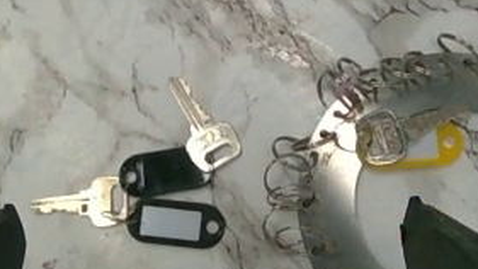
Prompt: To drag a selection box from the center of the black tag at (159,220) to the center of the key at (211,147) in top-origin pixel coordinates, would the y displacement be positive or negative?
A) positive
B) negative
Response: B) negative

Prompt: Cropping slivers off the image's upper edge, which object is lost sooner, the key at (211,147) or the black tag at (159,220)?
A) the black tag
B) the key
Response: B) the key

